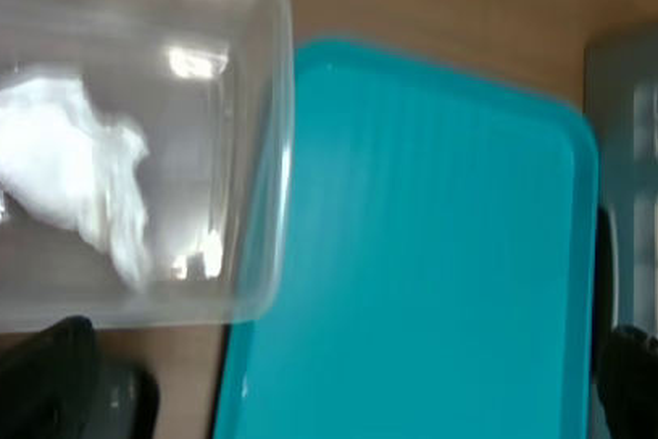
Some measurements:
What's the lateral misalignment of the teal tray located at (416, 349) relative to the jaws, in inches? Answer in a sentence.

Measured sideways from the fingers, the position of the teal tray located at (416, 349) is 2.0 in right.

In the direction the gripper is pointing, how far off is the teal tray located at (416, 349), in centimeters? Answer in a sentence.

Moving straight along its axis, the tool tip reaches the level of the teal tray located at (416, 349) after 22.6 cm.

